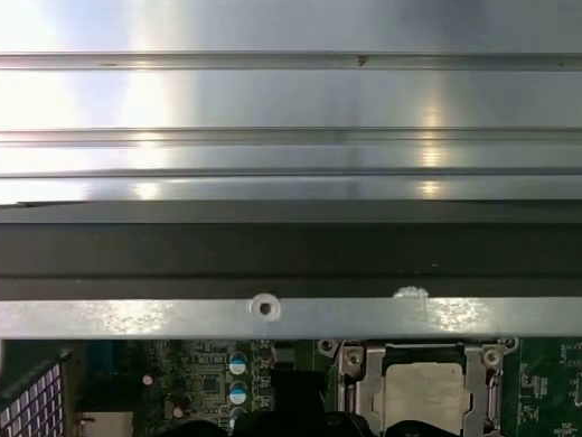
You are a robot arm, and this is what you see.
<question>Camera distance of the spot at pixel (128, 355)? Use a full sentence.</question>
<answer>The camera depth at the spot at pixel (128, 355) is 0.220 m.</answer>
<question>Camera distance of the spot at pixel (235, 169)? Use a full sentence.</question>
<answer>The camera depth at the spot at pixel (235, 169) is 0.245 m.</answer>
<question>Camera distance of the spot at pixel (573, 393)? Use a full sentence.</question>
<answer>The camera depth at the spot at pixel (573, 393) is 0.239 m.</answer>
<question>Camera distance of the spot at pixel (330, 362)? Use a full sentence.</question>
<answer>The camera depth at the spot at pixel (330, 362) is 0.227 m.</answer>
